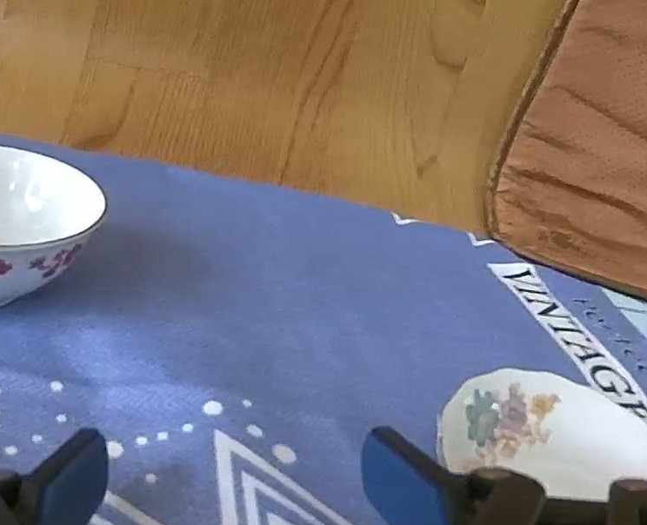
The spot at (x=636, y=517) has a depth from the camera of 8.2 cm.
The z-distance from the camera to the spot at (x=583, y=222) is 51.3 cm.
Straight-line distance, the spot at (x=435, y=501) to the spot at (x=645, y=162): 50.1 cm.
Of the spot at (x=545, y=169) and the spot at (x=435, y=501), the one sitting further away is the spot at (x=545, y=169).
Between the spot at (x=295, y=46) and the spot at (x=627, y=422), the more distant from the lens is the spot at (x=295, y=46).
